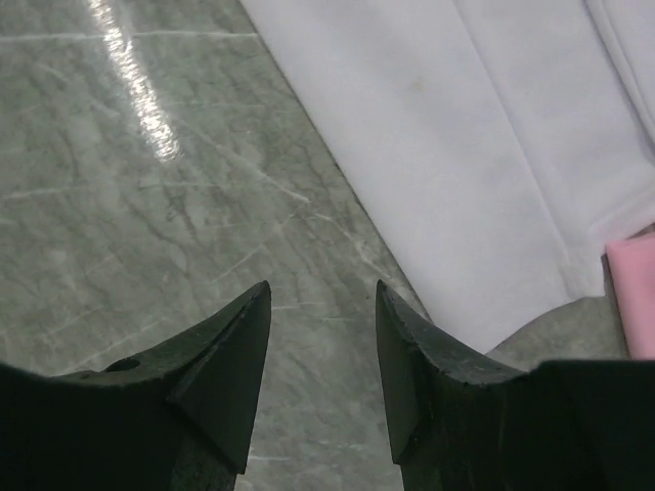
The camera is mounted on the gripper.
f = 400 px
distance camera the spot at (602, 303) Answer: 22.8cm.
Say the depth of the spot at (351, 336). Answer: 22.5cm.
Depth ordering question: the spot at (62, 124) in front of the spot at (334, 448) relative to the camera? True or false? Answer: True.
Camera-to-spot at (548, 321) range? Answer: 22.8cm.
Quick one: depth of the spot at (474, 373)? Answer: 6.8cm.
